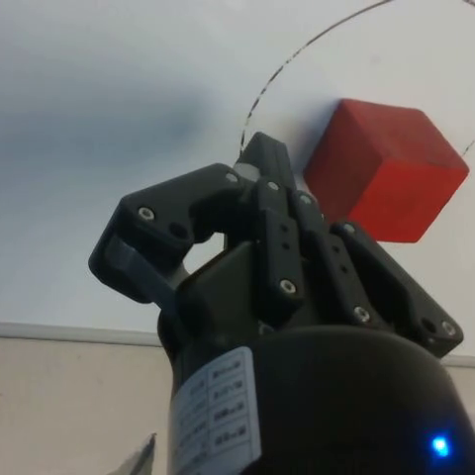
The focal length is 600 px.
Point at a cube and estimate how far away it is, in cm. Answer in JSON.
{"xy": [383, 170], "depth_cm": 25.8}
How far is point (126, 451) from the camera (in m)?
0.55
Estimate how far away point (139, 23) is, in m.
0.26
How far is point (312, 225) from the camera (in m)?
0.17
